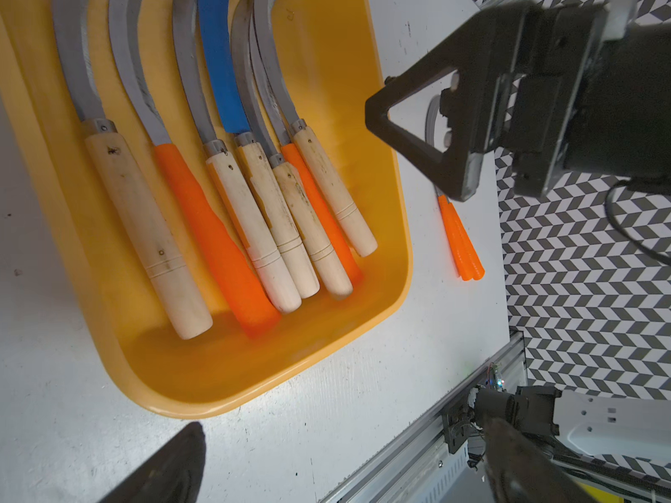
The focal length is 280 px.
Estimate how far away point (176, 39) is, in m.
0.21
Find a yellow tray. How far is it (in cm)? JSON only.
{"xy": [316, 41], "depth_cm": 27.8}
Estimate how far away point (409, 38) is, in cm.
41.0
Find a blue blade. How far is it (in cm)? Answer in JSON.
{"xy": [216, 48], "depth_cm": 22.1}
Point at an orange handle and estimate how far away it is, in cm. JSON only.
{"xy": [258, 316], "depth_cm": 22.4}
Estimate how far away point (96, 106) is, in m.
0.17
